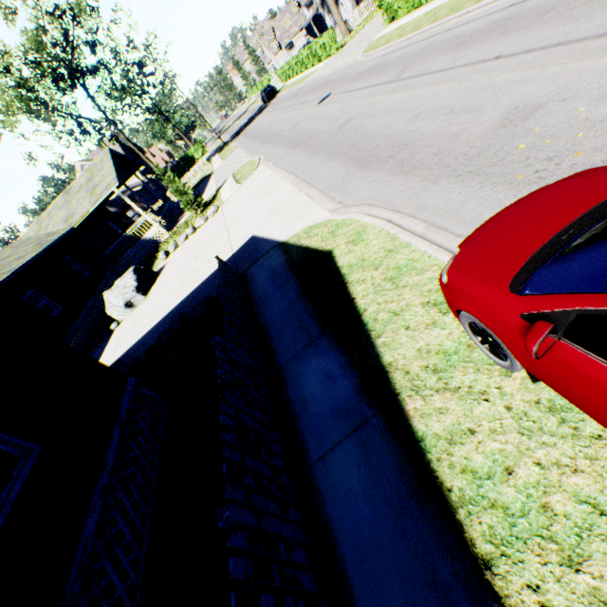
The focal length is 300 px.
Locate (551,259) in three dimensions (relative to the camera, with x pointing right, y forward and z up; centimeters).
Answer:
(184, 226, 33)

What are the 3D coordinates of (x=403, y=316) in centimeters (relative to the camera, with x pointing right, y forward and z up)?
(138, 420, -18)

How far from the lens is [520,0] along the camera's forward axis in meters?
9.03

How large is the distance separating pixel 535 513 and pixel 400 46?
1897 cm

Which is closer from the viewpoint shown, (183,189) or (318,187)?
(318,187)

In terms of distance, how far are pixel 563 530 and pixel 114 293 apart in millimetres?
17002

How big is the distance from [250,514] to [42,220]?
1183 inches

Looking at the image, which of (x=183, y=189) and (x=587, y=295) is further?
(x=183, y=189)

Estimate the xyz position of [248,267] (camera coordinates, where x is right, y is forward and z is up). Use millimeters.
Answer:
(-1579, 8789, 1030)

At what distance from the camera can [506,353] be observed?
2.65m

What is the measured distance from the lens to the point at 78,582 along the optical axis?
350 cm

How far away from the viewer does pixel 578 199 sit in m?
2.54

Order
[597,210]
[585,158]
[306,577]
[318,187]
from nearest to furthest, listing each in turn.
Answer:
[597,210] → [306,577] → [585,158] → [318,187]

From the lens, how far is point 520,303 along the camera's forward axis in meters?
2.18

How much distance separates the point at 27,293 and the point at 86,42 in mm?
25022

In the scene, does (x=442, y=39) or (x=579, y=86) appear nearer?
(x=579, y=86)

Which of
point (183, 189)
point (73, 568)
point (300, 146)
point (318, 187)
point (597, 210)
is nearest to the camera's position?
point (597, 210)

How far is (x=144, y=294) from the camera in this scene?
14.9 meters

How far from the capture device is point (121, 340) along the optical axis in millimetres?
12633

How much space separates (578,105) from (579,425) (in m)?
5.20

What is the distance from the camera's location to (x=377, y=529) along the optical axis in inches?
112

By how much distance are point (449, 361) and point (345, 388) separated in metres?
1.34

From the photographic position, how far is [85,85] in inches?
1120
